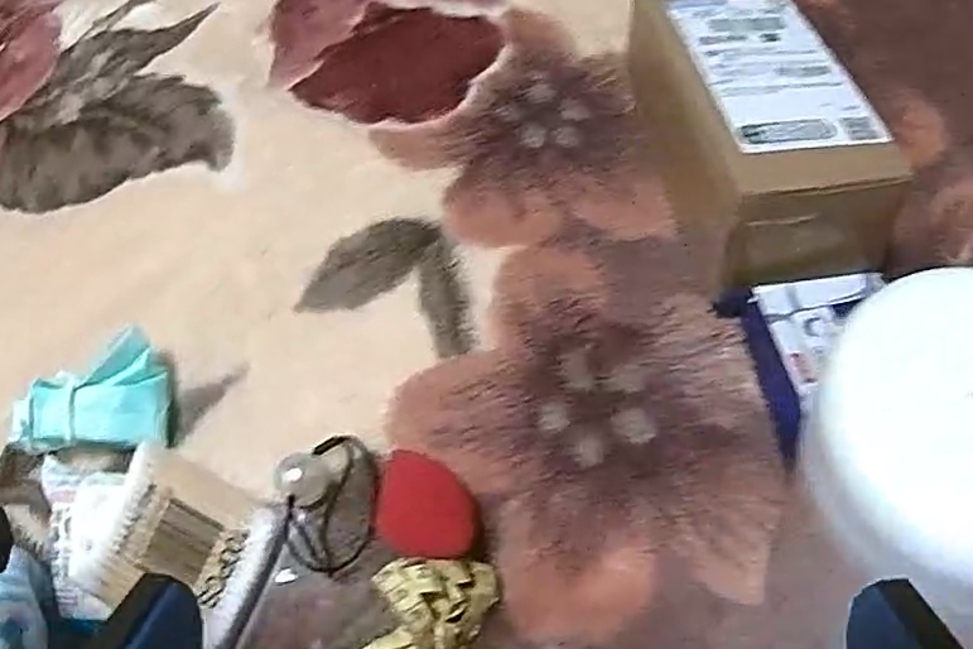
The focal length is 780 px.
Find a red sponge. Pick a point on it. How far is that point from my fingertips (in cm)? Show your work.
Where the fingertips would meet: at (520, 592), depth ≈ 12.9 cm
Red sponge: at (422, 515), depth ≈ 30.0 cm
Ahead = object depth - fingertip depth = 30.0 - 12.9 = 17.1 cm
Right of the fingertips ≈ -3.7 cm
Down from the fingertips ≈ 1.7 cm
Straight-line distance = sqrt(ahead^2 + right^2 + down^2) = sqrt(17.1^2 + (-3.7)^2 + 1.7^2) = 17.6 cm
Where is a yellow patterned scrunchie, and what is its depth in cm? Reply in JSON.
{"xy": [419, 629], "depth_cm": 27.6}
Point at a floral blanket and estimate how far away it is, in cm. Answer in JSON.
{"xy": [47, 231], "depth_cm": 47.9}
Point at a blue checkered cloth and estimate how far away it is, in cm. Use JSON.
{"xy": [3, 631], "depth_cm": 26.5}
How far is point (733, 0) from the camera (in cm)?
37.8
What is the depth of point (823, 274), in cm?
34.8
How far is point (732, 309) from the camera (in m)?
0.357
